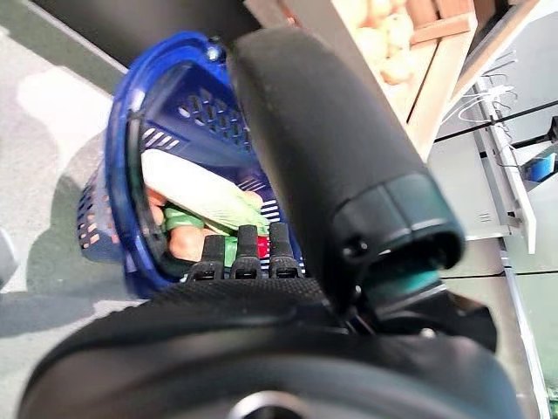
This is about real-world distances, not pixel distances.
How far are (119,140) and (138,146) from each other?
1.4 centimetres

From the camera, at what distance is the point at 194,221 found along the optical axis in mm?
457

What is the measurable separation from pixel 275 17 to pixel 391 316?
398 millimetres

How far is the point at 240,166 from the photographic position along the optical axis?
54.0 centimetres

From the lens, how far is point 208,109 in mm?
396

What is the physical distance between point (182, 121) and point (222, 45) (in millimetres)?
124

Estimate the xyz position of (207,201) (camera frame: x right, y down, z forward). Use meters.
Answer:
(-0.113, -0.005, 0.444)

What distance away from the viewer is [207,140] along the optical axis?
1.482ft

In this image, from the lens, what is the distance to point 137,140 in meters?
0.227

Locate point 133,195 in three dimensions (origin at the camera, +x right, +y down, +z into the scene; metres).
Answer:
(-0.114, -0.007, 0.214)

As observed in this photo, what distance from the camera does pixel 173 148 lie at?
0.442 m

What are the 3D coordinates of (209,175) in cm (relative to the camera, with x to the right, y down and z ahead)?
(-11.0, -4.8, 44.8)

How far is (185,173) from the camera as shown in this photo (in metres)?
0.413

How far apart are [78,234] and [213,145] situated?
0.850 ft

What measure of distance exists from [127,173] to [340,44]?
1.025 feet

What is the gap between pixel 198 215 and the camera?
17.86 inches

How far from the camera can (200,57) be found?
32.3 cm

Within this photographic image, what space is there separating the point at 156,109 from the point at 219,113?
89 millimetres
